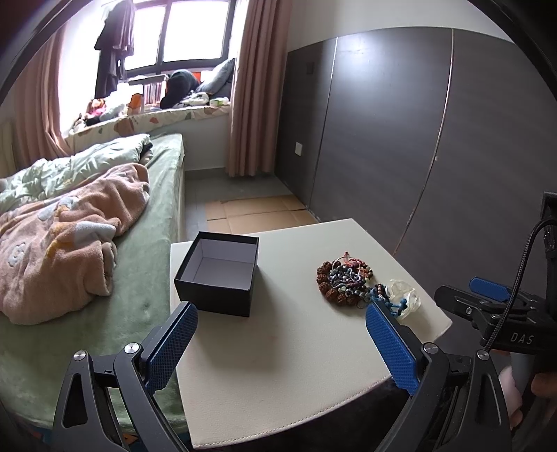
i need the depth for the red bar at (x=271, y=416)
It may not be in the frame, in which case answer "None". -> None
Pixel (x=319, y=217) — depth? -> Its depth is about 1.326 m.
Pixel (x=281, y=312) closer than 0.2 m to the lens? Return a boolean. -> False
Point to a cream table. It may not be in the frame, in which case answer "None". -> (x=279, y=348)
